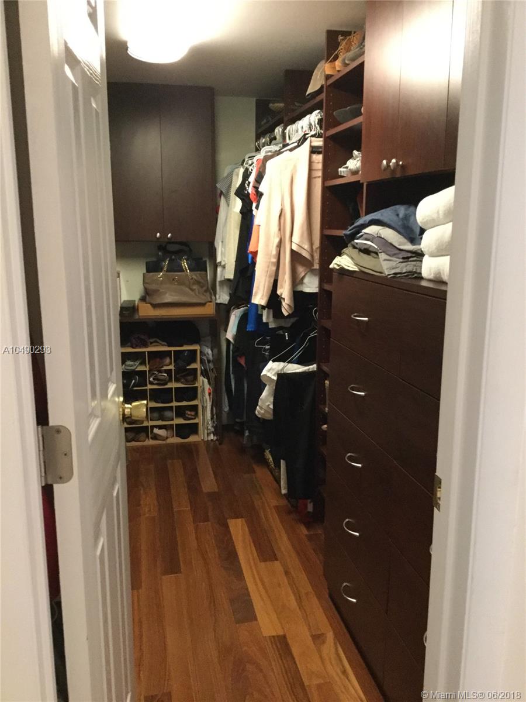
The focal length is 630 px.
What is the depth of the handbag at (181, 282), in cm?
380.7
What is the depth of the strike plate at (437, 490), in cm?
102.1
